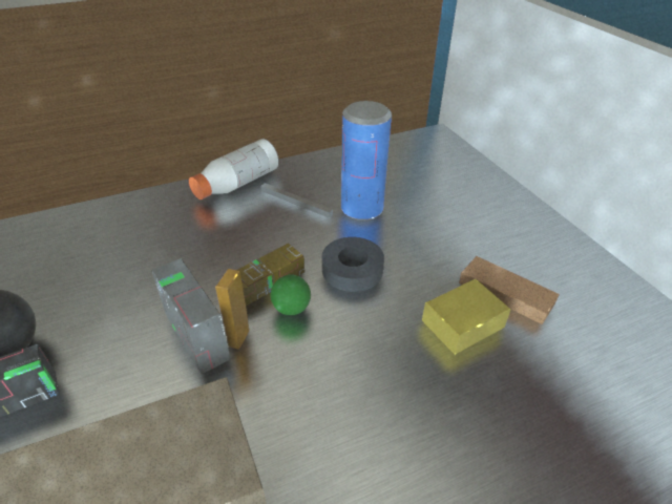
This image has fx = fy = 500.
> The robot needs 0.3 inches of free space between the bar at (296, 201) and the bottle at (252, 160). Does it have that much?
Yes
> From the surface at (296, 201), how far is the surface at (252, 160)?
Around 3.2 inches
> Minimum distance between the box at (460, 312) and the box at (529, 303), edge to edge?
Around 0.4 inches
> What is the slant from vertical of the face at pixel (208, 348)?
Around 0°
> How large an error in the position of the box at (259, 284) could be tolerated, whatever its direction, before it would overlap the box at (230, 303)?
Around 1.1 inches
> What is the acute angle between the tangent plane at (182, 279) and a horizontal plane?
Around 0°
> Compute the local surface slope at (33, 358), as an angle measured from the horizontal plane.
Around 1°
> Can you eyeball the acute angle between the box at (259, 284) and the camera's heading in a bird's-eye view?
Around 49°
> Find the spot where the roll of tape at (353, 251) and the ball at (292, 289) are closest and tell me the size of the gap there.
Around 1.3 inches
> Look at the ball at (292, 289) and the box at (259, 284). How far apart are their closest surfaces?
Around 0.5 inches
